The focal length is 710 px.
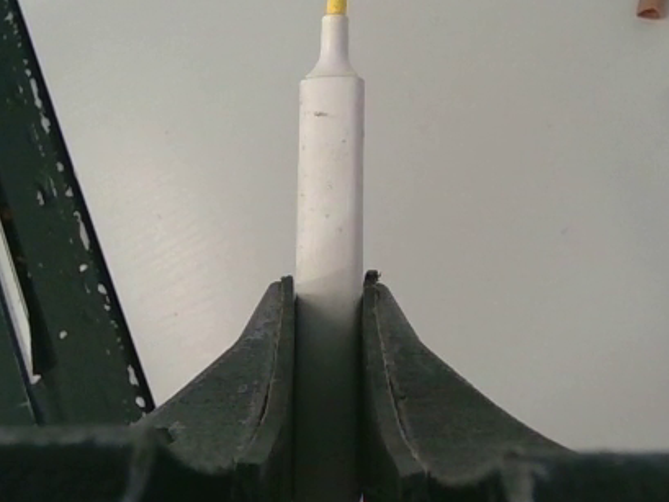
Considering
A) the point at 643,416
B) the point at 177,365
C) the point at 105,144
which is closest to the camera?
the point at 643,416

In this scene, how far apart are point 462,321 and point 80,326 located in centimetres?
20.9

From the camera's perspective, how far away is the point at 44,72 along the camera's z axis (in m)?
0.432

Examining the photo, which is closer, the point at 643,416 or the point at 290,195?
the point at 643,416

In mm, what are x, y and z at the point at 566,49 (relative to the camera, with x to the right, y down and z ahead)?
(122, -106, 364)

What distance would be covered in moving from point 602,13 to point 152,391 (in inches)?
12.26

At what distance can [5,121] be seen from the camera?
0.431 metres

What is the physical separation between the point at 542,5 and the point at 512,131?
0.072 m

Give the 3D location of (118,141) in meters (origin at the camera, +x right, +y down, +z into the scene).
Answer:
(-0.127, -0.065, 0.412)

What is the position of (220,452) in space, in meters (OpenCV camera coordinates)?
(-0.011, 0.019, 0.070)

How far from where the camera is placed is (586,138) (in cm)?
35.4

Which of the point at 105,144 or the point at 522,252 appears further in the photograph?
the point at 105,144

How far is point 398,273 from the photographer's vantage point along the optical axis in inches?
14.33

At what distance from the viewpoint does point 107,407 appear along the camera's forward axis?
1.260 feet

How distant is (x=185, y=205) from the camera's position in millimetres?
396

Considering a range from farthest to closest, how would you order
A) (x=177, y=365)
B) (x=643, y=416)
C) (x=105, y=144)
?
(x=105, y=144)
(x=177, y=365)
(x=643, y=416)

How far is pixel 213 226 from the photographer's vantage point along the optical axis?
390mm

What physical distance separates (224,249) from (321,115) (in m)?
0.261

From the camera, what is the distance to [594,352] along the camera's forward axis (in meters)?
0.337

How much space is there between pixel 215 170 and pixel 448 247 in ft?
0.450

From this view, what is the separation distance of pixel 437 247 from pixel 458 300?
0.029 m

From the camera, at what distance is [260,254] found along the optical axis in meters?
0.382

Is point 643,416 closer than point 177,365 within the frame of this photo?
Yes
